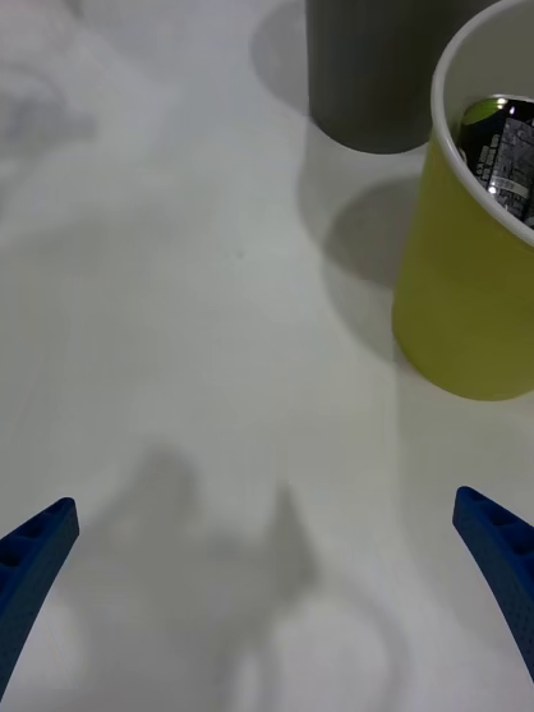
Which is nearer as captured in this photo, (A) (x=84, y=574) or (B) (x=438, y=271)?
(B) (x=438, y=271)

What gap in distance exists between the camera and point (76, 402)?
1.404ft

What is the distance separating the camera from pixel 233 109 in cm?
56.2

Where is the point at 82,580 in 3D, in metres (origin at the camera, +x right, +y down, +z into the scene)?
(-0.140, 0.170, 0.373)

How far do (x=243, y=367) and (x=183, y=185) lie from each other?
0.694 ft

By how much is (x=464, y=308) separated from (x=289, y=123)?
1.130 feet

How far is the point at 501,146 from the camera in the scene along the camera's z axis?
0.981ft

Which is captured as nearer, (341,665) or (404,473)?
(341,665)

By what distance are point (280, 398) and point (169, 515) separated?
132 mm

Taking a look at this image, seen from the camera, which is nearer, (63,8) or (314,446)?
(314,446)

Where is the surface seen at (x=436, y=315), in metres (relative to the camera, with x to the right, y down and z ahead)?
(0.118, -0.029, 0.352)

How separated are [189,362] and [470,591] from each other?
0.946ft

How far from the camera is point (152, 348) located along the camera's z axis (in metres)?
0.45

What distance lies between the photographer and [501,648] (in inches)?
14.02

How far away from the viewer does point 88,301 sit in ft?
1.53

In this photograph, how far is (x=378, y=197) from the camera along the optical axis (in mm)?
513

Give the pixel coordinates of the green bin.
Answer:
(474, 325)

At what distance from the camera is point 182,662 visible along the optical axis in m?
0.35
